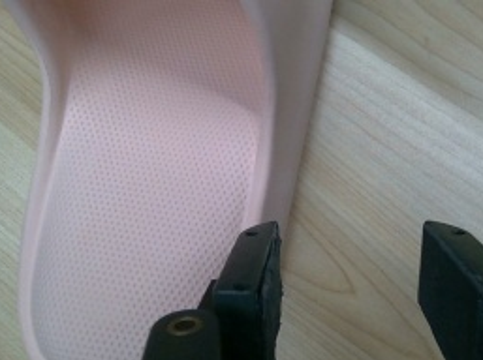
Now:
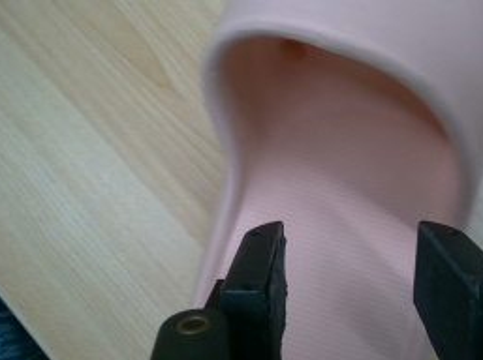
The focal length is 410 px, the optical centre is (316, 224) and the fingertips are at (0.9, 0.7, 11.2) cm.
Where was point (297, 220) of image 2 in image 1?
[128, 127]
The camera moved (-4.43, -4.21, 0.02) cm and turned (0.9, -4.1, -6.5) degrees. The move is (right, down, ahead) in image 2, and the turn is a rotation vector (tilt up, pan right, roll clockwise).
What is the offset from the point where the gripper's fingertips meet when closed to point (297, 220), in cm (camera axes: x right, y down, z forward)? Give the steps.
In image 1: (128, 127)
Lens distortion: small
Corrected for the turn = (128, 127) rotated by (-0.9, 4.1, 6.5) degrees = (174, 118)
Parallax in x = 174 − 297 = -123 px
Pixels from centre = 174 − 316 = -142 px
Depth = (focal length × move right − pixels from centre × move ahead) / parallax = (410 × (-4.43) − (-142) × 0.02) / (-123) = (-1816.3 − (-2.84)) / (-123) = -1813.46 / (-123) = 14.7 cm
Right of the camera = (x − centre x) × depth / focal length = (297 − 316) × 14.7 / 410 = -0.7 cm
Down from the camera = (y − centre y) × depth / focal length = (220 − 224) × 14.7 / 410 = -0.1 cm
From the fingertips = (right, down, depth) − fingertips = (-0.7, -0.1, 14.7) − (0.9, 0.7, 11.2) = (-1.6, -0.8, 3.5) cm
Between the fingers? no
